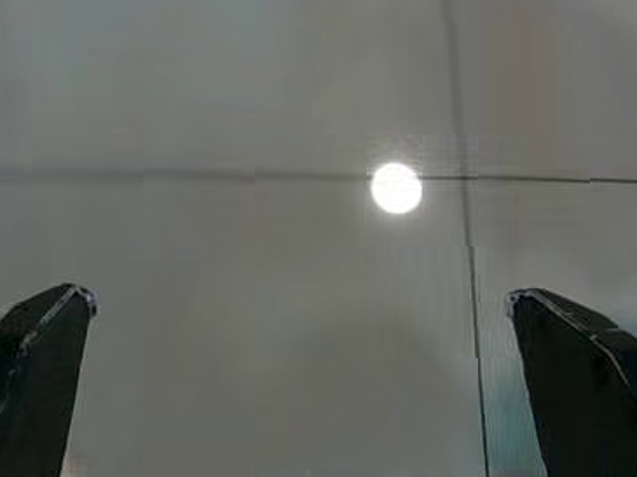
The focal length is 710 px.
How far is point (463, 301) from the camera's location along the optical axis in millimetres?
753

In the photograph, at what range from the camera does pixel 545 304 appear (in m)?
0.108

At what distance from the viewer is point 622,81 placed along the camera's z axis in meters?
0.879

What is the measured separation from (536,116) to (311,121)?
0.865 feet

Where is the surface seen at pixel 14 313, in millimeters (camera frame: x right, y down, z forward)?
(-43, 11, 97)

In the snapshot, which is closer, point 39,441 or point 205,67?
point 39,441

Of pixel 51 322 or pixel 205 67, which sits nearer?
pixel 51 322

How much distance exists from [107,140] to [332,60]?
0.275 meters

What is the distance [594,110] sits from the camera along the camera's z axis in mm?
864

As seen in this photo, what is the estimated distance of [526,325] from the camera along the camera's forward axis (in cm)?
11.5

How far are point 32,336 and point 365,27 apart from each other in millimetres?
801

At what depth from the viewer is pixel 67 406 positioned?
10.3 centimetres

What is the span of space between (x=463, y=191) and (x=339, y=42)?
224mm

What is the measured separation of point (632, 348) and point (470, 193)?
0.729m

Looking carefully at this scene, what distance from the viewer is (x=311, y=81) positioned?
2.700 ft

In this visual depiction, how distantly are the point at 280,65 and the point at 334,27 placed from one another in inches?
3.15

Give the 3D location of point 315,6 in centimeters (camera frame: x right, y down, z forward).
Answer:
(-0.5, -27.5, 83.9)

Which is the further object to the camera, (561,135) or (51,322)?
(561,135)

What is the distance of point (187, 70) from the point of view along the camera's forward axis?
813 mm

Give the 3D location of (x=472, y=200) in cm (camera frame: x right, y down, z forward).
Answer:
(16.8, -4.3, 80.4)

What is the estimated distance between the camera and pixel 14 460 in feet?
0.261
